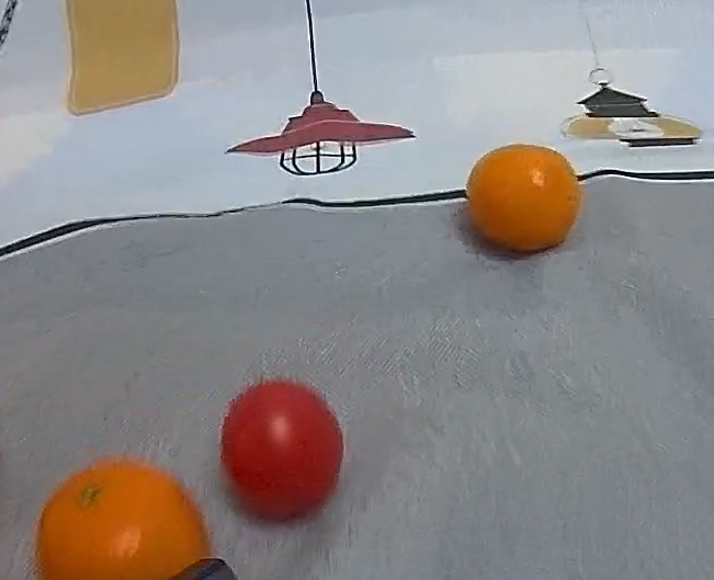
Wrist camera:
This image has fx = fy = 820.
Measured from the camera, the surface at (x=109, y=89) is 40 centimetres away.
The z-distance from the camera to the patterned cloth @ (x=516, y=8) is 39 centimetres.
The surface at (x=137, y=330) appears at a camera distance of 25 centimetres.
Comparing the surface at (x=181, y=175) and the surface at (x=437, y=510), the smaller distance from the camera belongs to the surface at (x=437, y=510).
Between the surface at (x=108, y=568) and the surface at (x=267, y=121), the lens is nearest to the surface at (x=108, y=568).
